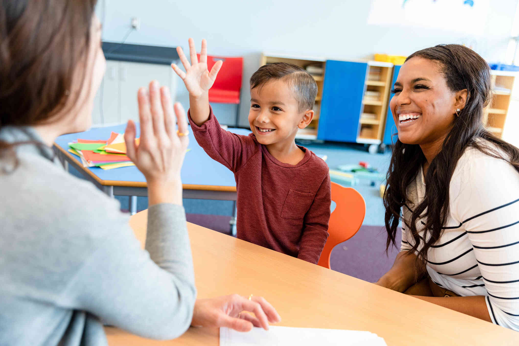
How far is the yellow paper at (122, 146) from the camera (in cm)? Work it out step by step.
Endpoints: (104, 150), (139, 142)
True size ≈ 16.8 cm
Apparent size = sqrt((139 - 104)^2 + (150 - 142)^2) = 36 px
Focal length ≈ 410 px
Depth = focal length * true size / apparent size = 410 * 16.8 / 36 = 191.3 cm
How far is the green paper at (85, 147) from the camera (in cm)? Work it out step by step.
Endpoints: (68, 145), (104, 145)
True size ≈ 17.1 cm
Apparent size = 104 - 68 = 36 px
Depth = focal length * true size / apparent size = 410 * 17.1 / 36 = 194.8 cm
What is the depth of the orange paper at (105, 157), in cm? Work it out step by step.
Endpoints: (83, 155), (130, 160)
True size ≈ 21.3 cm
Apparent size = sqrt((130 - 83)^2 + (160 - 155)^2) = 47 px
Depth = focal length * true size / apparent size = 410 * 21.3 / 47 = 185.8 cm
